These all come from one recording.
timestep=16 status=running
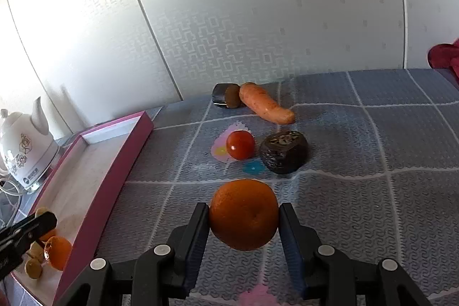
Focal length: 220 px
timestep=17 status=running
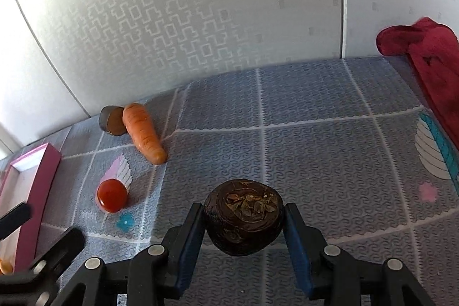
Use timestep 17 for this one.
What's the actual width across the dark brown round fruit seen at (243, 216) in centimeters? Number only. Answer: 4.0
